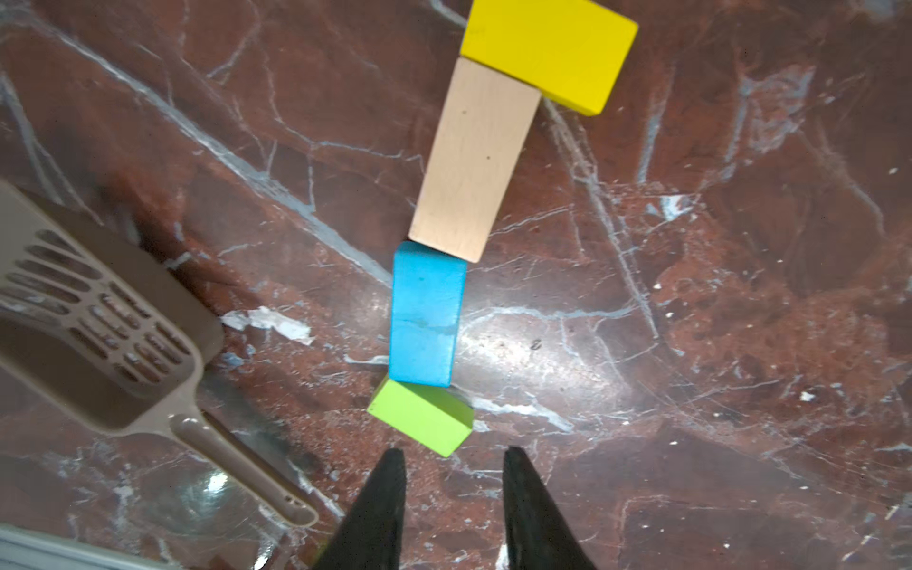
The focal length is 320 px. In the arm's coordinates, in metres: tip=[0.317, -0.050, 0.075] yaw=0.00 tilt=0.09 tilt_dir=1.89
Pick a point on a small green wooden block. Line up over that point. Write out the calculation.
Small green wooden block: at (420, 416)
Going straight down, the gripper lands at: (457, 357)
Error right in the picture ≈ -0.019 m
Error up in the picture ≈ -0.035 m
Picture right, in the arm's axes = (cos(yaw), sin(yaw)) = (cos(0.00), sin(0.00)) = (1.000, 0.000)
Picture up, in the arm's axes = (-sin(yaw), cos(yaw)) = (0.000, 1.000)
Move = error right · picture right + error up · picture up = -0.019 · (1.000, 0.000) + (-0.035) · (0.000, 1.000) = (-0.019, -0.035) m
Goal = tip + move = (0.317, -0.050) + (-0.019, -0.035) = (0.298, -0.085) m
Distance to move = √((-0.019)² + (-0.035)²) = 0.040 m
Lined up before moving (within 0.02 m)? 0.040 ≥ 0.02, so no
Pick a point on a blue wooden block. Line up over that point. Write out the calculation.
Blue wooden block: at (426, 314)
Going straight down, the gripper lands at: (457, 357)
Error right in the picture ≈ -0.013 m
Error up in the picture ≈ 0.021 m
Picture right, in the arm's axes = (cos(yaw), sin(yaw)) = (cos(0.00), sin(0.00)) = (1.000, 0.000)
Picture up, in the arm's axes = (-sin(yaw), cos(yaw)) = (0.000, 1.000)
Move = error right · picture right + error up · picture up = -0.013 · (1.000, 0.000) + 0.021 · (0.000, 1.000) = (-0.013, 0.021) m
Goal = tip + move = (0.317, -0.050) + (-0.013, 0.021) = (0.304, -0.029) m
Distance to move = √((-0.013)² + 0.021²) = 0.025 m
Lined up before moving (within 0.02 m)? 0.025 ≥ 0.02, so no
